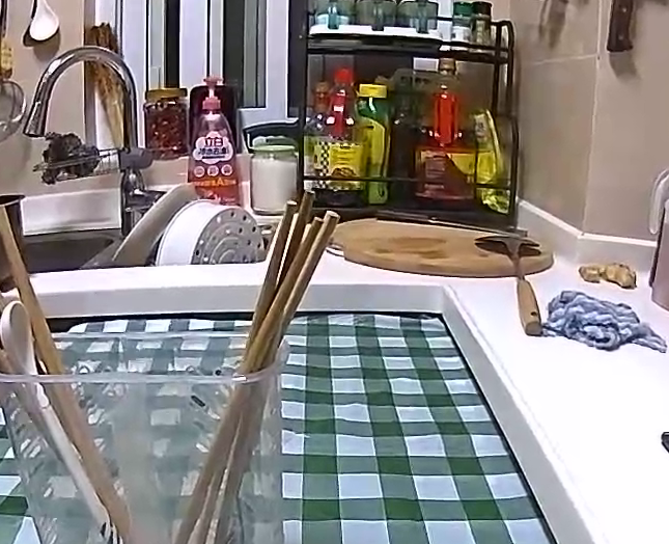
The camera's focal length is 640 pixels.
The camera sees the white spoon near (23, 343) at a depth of 0.301 meters.
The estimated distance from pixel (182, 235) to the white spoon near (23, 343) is 0.647 meters.
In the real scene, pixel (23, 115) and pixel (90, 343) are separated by 0.817 meters, point to point.
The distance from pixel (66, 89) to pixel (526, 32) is 0.940 meters.
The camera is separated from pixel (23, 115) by 1.278 meters.
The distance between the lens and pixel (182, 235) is 0.939 meters.
